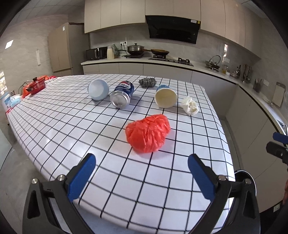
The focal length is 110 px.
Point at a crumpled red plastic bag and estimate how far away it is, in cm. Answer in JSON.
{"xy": [148, 133], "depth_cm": 20.6}
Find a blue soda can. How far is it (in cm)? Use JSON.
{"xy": [123, 94], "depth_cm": 30.9}
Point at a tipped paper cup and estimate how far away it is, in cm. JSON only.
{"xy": [165, 97], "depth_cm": 33.3}
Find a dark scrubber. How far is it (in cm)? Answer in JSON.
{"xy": [147, 83], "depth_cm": 46.0}
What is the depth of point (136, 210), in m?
0.13
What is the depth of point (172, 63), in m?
1.42
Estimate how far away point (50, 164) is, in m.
0.18
